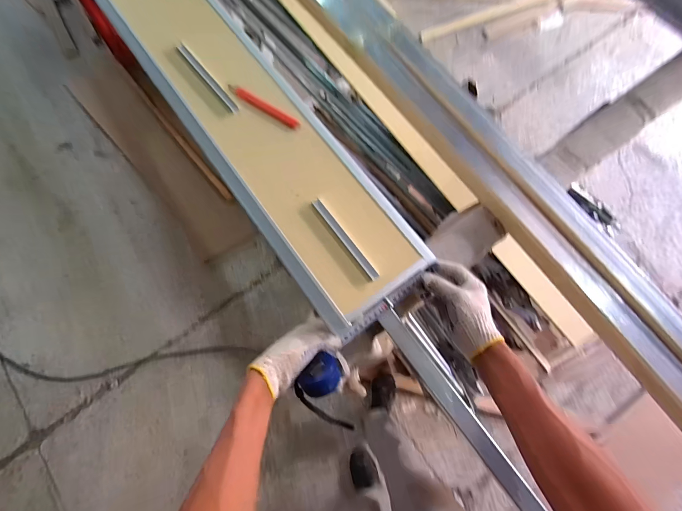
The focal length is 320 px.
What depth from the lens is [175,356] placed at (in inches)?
55.45

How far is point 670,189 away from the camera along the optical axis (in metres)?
1.573

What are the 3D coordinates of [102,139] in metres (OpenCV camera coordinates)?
(-1.221, -0.597, 1.662)

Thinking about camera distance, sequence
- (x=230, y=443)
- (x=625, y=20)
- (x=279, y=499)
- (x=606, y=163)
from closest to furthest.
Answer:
(x=230, y=443) < (x=279, y=499) < (x=606, y=163) < (x=625, y=20)

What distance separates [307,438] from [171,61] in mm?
1314

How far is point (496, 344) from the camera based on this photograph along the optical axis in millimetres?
441

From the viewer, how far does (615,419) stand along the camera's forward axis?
1.334m

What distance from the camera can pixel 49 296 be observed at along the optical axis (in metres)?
1.445

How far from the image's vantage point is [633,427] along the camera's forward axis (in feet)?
4.311

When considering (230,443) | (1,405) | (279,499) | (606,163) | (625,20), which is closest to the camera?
(230,443)

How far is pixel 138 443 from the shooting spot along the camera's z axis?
4.383ft

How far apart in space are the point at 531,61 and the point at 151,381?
249.6 centimetres

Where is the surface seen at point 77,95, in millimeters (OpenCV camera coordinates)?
(-1413, -860, 1736)

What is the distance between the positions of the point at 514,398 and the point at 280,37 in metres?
1.596

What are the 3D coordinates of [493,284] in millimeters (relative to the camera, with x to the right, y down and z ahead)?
(528, 101, 1120)

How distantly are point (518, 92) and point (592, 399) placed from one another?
154.7cm

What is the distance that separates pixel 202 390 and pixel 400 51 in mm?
1418

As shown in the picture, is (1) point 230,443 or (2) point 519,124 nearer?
(1) point 230,443

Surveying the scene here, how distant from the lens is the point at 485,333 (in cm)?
45.2

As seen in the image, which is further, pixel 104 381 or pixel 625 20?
pixel 625 20

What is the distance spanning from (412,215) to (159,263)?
1156 millimetres

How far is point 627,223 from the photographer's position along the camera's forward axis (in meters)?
1.557
